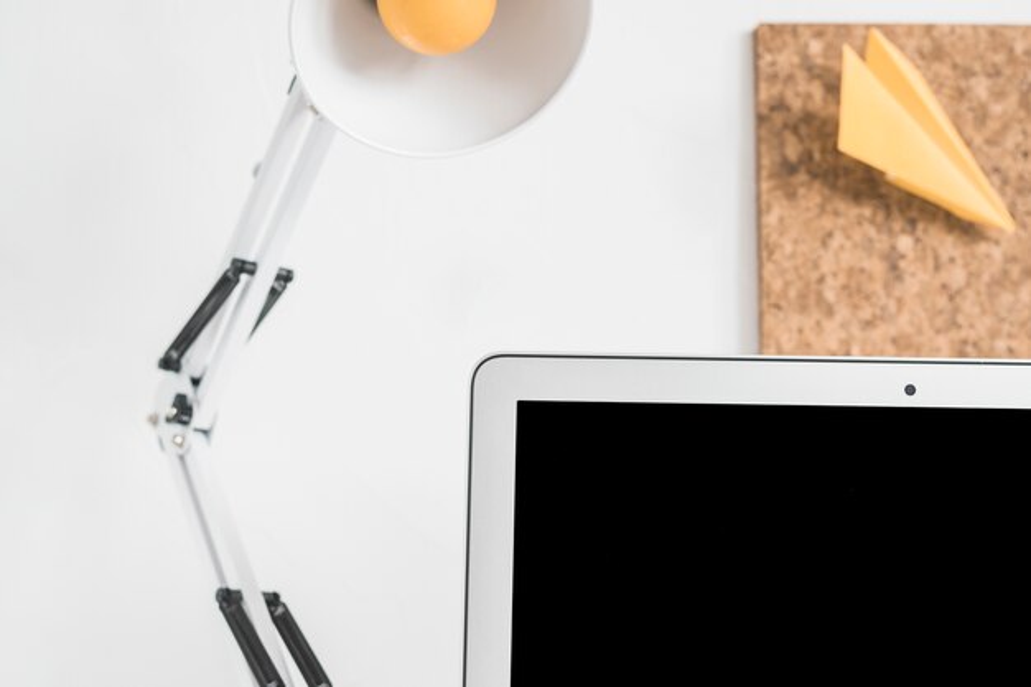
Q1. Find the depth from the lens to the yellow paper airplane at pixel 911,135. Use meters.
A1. 0.766 meters

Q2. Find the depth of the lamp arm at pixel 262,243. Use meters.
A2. 0.656 meters

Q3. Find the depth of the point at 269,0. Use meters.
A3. 0.812 meters

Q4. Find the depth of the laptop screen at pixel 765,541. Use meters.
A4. 0.557 meters

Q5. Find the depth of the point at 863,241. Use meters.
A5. 0.798 meters

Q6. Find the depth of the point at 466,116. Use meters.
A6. 0.602 meters

